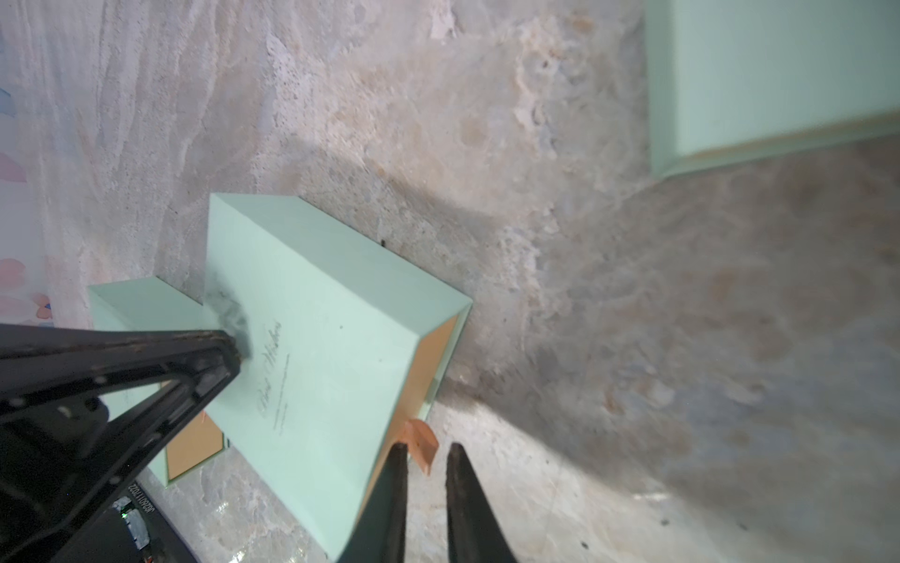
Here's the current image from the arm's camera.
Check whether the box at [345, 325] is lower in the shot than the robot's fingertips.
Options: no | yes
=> no
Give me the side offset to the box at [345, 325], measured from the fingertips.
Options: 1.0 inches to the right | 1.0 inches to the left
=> 1.0 inches to the left
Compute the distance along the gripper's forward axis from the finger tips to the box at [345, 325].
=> 0.5 inches
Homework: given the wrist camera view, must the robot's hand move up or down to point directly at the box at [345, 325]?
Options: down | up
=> up
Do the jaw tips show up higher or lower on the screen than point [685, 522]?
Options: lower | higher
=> higher
